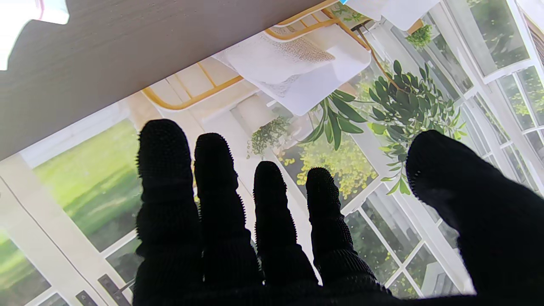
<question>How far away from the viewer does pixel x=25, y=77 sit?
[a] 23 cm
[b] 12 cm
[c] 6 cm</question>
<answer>a</answer>
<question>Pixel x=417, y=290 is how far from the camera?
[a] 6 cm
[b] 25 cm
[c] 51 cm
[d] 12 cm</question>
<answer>c</answer>
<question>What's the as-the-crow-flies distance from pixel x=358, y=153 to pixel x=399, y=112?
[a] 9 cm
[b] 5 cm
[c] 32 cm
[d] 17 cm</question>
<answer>d</answer>
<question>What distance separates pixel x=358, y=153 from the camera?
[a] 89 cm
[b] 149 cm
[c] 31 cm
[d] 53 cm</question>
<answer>d</answer>
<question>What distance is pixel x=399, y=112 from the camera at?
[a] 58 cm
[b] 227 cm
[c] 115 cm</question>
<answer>a</answer>
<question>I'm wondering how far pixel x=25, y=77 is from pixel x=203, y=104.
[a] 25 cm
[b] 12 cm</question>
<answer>a</answer>
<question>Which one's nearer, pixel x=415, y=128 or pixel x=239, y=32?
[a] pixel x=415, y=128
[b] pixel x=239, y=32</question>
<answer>b</answer>
